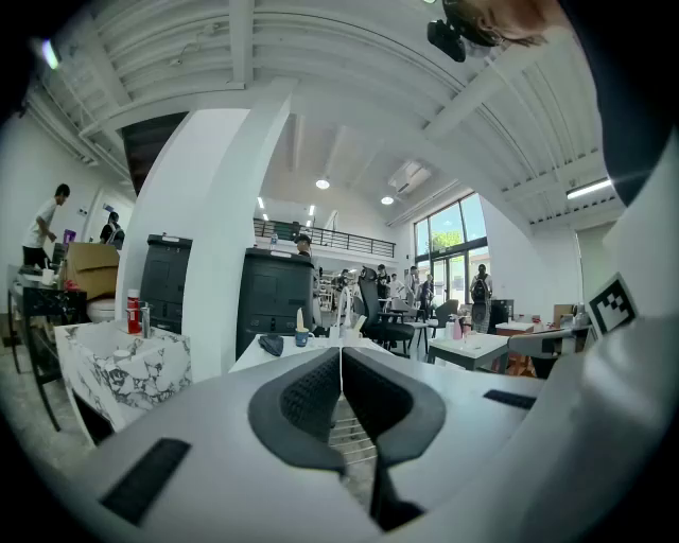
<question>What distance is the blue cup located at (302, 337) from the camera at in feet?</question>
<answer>Close to 2.6 feet.</answer>
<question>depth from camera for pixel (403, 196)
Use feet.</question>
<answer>That's 20.4 feet.</answer>
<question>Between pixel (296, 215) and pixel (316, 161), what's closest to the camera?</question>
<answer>Going with pixel (316, 161).</answer>
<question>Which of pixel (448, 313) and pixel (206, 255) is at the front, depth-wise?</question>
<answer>That's pixel (206, 255).</answer>
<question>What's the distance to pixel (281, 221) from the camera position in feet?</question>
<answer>About 20.6 feet from the camera.</answer>
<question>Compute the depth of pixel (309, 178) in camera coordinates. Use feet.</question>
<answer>Pixel (309, 178) sits about 20.1 feet away.</answer>
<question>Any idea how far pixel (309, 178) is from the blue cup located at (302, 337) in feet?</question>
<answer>About 22.7 feet.</answer>
